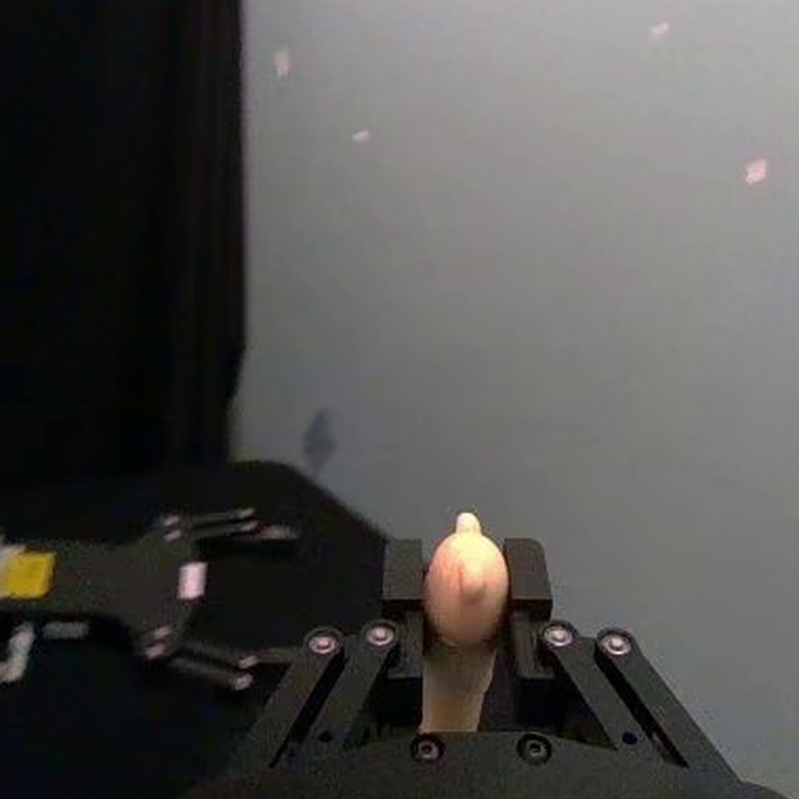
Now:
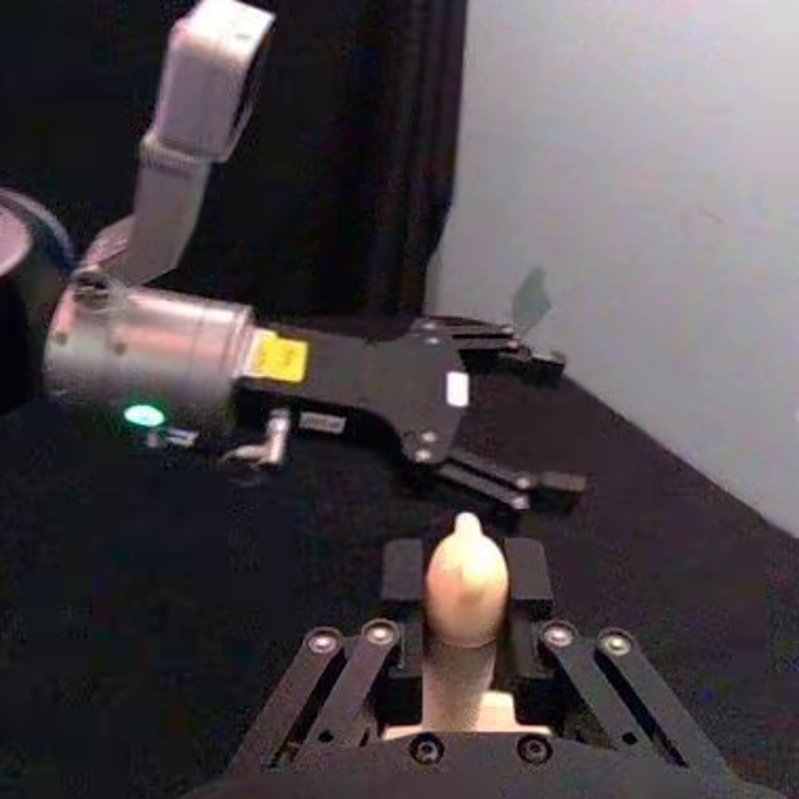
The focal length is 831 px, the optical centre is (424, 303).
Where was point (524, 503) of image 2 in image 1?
[246, 682]
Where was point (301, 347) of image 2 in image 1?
[46, 561]
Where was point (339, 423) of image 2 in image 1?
[82, 629]
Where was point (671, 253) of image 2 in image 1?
[428, 397]
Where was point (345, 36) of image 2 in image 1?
[130, 199]
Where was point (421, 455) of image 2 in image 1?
[153, 652]
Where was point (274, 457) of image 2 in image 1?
[14, 674]
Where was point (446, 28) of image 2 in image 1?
[227, 187]
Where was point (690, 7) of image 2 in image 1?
[422, 184]
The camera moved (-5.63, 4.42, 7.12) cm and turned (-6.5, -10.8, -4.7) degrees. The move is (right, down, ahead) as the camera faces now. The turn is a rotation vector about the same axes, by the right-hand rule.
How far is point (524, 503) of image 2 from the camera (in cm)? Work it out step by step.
Same point in image 1: (246, 682)
Lens distortion: small
Corrected for the turn = (246, 682) rotated by (6.5, 10.8, 4.7) degrees = (385, 557)
Shift in x = 385 − 524 = -139 px
Pixels from centre = 385 − 424 = -39 px
Depth = (focal length × move right − pixels from centre × move ahead) ÷ shift = (831 × (-5.63) − (-39) × 7.12) ÷ (-139) = (-4678.53 − (-277.68)) ÷ (-139) = -4400.85 ÷ (-139) = 31.7 cm
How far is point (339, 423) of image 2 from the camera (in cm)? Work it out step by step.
Same point in image 1: (82, 629)
Lens distortion: small
Corrected for the turn = (82, 629) rotated by (6.5, 10.8, 4.7) degrees = (243, 489)
Shift in x = 243 − 339 = -96 px
Pixels from centre = 243 − 424 = -181 px
Depth = (focal length × move right − pixels from centre × move ahead) ÷ shift = (831 × (-5.63) − (-181) × 7.12) ÷ (-96) = (-4678.53 − (-1288.72)) ÷ (-96) = -3389.81 ÷ (-96) = 35.3 cm
